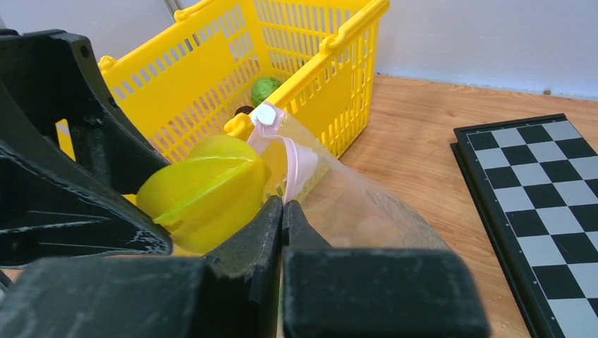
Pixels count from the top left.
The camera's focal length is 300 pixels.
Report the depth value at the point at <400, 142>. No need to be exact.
The camera is 54 cm from the point at <400, 142>.

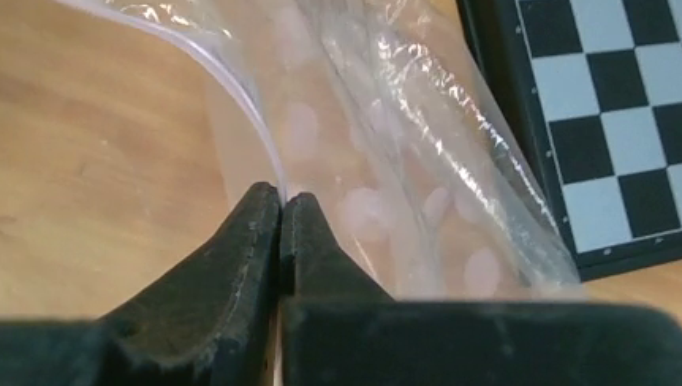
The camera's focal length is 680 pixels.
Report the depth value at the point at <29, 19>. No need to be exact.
The camera is 33 cm from the point at <29, 19>.

